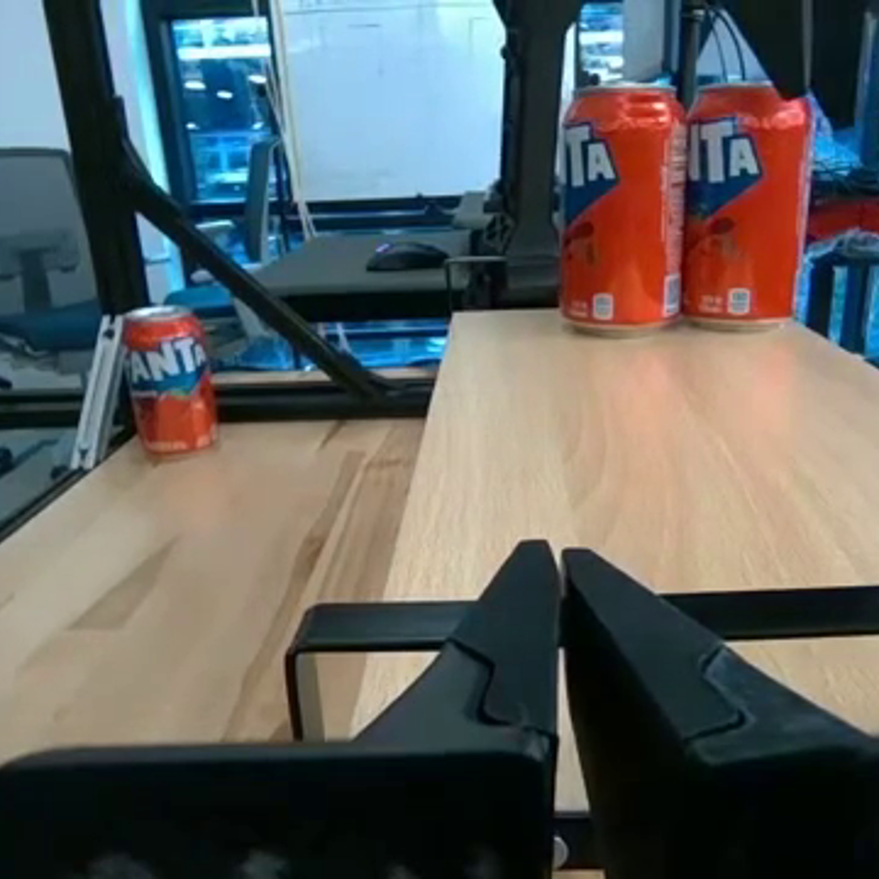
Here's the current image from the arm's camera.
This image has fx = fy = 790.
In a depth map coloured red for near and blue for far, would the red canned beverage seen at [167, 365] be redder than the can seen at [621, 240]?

no

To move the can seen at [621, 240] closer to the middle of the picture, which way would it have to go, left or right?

left

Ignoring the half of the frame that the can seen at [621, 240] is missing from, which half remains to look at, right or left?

right

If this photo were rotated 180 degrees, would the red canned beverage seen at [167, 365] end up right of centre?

yes

